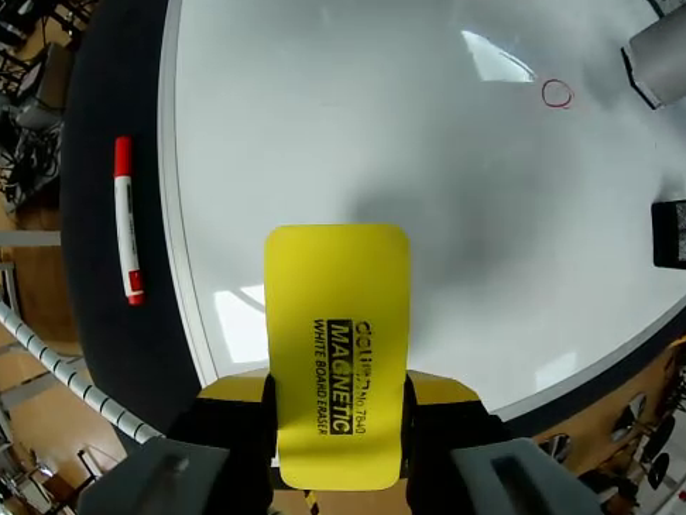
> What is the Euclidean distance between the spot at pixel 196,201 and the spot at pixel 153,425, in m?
0.221 m
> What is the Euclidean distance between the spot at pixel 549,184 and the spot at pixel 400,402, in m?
0.206 m
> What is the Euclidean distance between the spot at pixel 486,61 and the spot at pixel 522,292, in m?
0.189 m
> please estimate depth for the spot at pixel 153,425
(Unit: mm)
212 mm
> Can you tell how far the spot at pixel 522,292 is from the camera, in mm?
196 mm
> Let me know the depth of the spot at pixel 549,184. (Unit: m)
0.190 m
